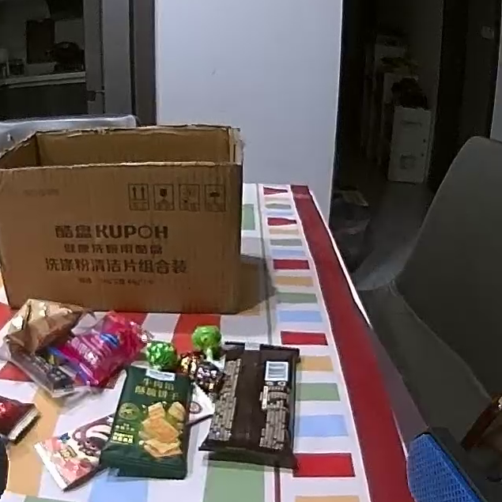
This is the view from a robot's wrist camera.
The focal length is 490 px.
Would nudging the long dark bar leftward in the camera's view give it more room from the green pack?
Answer: no
Which has fewer pixel columns between it and the image's right edge: the long dark bar or the green pack?
Answer: the long dark bar
